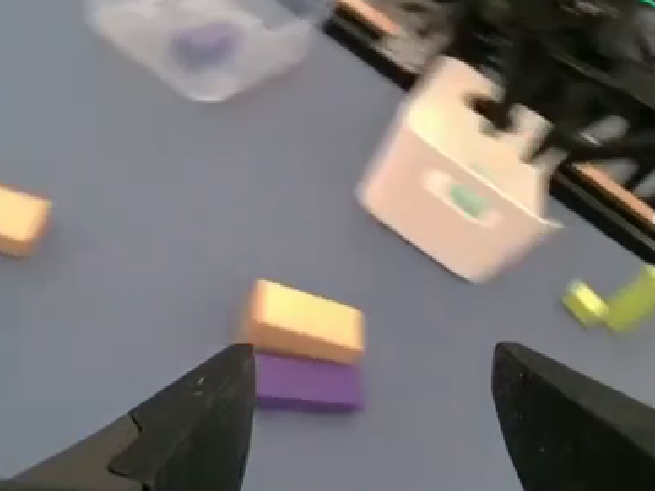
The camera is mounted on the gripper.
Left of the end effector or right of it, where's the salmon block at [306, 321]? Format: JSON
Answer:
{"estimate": "left"}
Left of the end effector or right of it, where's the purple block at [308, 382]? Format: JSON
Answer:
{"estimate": "left"}
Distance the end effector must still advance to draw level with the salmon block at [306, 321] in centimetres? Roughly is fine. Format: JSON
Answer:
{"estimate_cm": 17}
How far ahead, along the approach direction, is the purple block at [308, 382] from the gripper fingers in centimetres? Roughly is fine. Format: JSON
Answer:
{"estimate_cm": 15}
